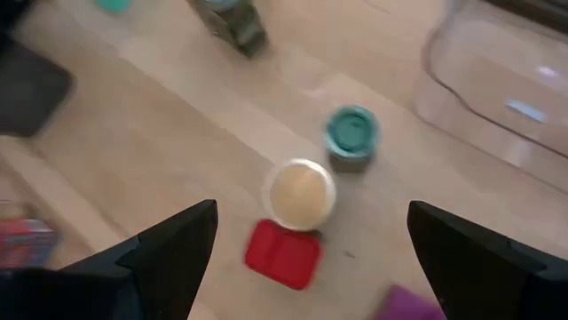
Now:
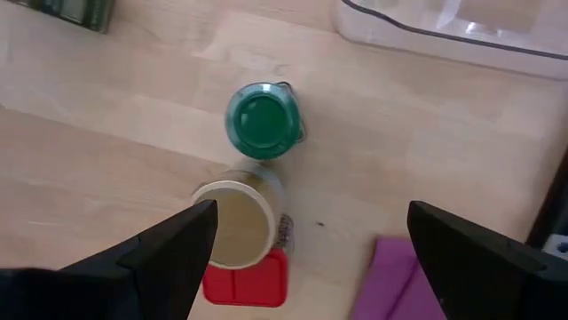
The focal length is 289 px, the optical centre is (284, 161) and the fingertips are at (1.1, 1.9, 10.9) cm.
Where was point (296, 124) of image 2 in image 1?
[372, 141]
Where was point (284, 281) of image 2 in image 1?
[313, 267]
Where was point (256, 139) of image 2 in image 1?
[343, 138]
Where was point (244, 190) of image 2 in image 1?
[317, 169]
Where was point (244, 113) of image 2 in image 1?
[341, 120]
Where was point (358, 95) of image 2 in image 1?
[415, 161]
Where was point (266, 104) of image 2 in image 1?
[357, 120]
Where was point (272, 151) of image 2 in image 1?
[348, 151]
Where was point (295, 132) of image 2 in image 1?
[370, 145]
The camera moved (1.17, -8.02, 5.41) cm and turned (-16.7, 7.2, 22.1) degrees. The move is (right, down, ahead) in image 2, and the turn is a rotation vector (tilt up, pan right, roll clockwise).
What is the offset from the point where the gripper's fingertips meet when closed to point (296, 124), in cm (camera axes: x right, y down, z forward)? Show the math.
Same point in image 1: (372, 141)
Lens distortion: small
With the camera's turn undone = (372, 141) rotated by (16.7, -7.2, -22.1) degrees = (308, 29)
Parallax in y = 29 - 124 = -95 px
Pixels from centre = 29 - 161 = -132 px
Depth = (focal length * move down - pixels from centre * move ahead) / parallax = (289 * (-8.02) - (-132) * 5.41) / (-95) = (-2317.78 - (-714.12)) / (-95) = -1603.66 / (-95) = 16.9 cm
Right of the camera = (x - centre x) * depth / focal length = (296 - 284) * 16.9 / 289 = 0.7 cm
Down from the camera = (y - centre y) * depth / focal length = (124 - 161) * 16.9 / 289 = -2.2 cm
Offset = (right, down, depth) - fingertips = (0.7, -2.2, 16.9) - (1.1, 1.9, 10.9) = (-0.4, -4.1, 6.0) cm
Between the fingers? no
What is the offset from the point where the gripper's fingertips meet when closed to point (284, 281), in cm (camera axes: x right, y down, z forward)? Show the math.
Same point in image 1: (313, 267)
Lens distortion: small
With the camera's turn undone = (313, 267) rotated by (16.7, -7.2, -22.1) degrees = (296, 169)
Parallax in y = 169 - 281 = -112 px
Pixels from centre = 169 - 161 = 8 px
Depth = (focal length * move down - pixels from centre * move ahead) / parallax = (289 * (-8.02) - 8 * 5.41) / (-112) = (-2317.78 - 43.28) / (-112) = -2361.06 / (-112) = 21.1 cm
Right of the camera = (x - centre x) * depth / focal length = (284 - 284) * 21.1 / 289 = 0.0 cm
Down from the camera = (y - centre y) * depth / focal length = (281 - 161) * 21.1 / 289 = 8.8 cm
Offset = (right, down, depth) - fingertips = (0.0, 8.8, 21.1) - (1.1, 1.9, 10.9) = (-1.1, 6.9, 10.2) cm
Between the fingers? no
